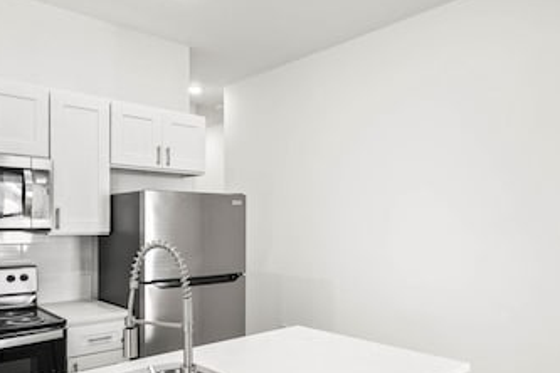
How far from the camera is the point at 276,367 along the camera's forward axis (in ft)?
5.53

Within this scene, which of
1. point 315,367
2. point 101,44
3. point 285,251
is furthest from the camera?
point 285,251

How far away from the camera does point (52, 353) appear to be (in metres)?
2.53

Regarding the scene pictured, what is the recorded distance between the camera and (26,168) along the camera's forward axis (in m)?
2.81

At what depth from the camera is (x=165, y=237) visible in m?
3.03

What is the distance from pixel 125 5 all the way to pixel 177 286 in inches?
74.2

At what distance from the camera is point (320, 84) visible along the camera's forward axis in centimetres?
423

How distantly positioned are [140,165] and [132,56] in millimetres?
884

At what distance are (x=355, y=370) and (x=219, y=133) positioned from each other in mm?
4947

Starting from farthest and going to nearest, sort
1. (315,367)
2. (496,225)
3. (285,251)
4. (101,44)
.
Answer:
(285,251), (101,44), (496,225), (315,367)

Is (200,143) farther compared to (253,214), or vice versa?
(253,214)

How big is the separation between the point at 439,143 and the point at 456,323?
1192 mm

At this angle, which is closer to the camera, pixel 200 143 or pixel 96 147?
pixel 96 147

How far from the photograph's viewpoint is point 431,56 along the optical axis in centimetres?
342

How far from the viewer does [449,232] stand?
10.5 ft

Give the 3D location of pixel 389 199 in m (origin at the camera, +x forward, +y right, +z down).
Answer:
(3.59, 0.80, 0.10)

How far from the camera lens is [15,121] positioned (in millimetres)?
2822

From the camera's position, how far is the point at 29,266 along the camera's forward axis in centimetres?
304

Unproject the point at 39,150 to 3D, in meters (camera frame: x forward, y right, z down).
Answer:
(2.90, -1.43, -0.21)

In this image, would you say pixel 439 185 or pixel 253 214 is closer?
pixel 439 185

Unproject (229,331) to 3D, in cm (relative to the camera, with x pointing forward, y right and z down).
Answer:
(335, -36, 103)

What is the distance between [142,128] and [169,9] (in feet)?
2.68

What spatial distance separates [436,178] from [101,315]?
232cm
